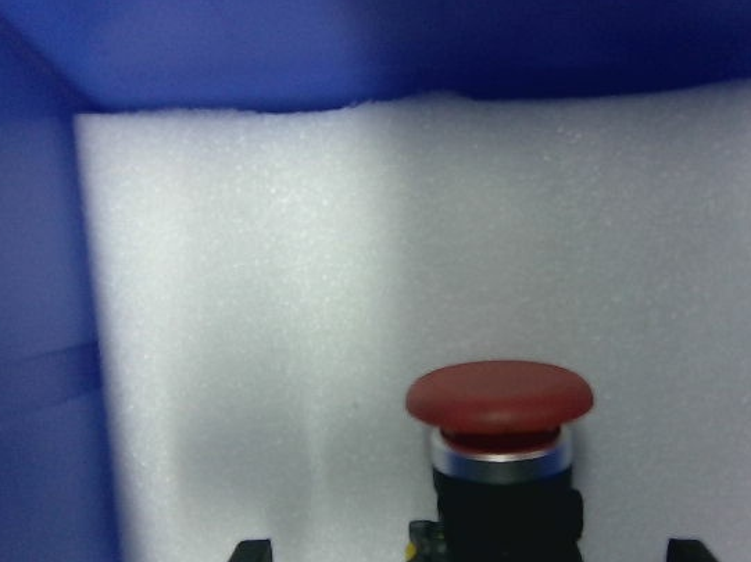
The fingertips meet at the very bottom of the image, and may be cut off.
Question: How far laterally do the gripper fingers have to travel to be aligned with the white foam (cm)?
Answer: 4.7 left

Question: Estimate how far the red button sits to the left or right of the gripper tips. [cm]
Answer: 0.1 right

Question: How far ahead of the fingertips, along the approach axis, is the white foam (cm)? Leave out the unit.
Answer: 1.9

